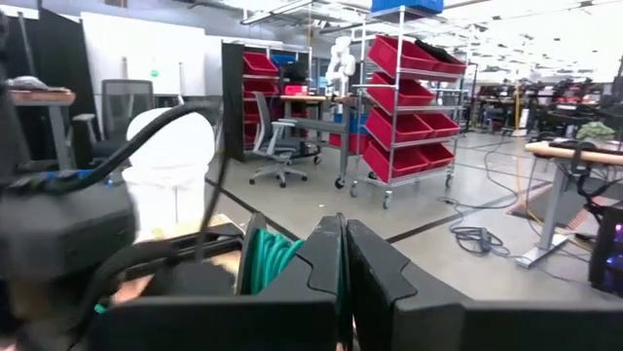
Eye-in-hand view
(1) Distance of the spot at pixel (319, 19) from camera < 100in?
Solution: No.
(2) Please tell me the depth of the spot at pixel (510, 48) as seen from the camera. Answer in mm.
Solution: Maybe 5301mm.
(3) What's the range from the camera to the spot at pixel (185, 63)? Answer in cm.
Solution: I'd say 426.6cm.
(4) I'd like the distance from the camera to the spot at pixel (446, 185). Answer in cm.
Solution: It's roughly 367.5cm from the lens.
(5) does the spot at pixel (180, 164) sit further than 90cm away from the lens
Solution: Yes.
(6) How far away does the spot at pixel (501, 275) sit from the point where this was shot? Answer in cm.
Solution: Somewhere near 191.0cm.
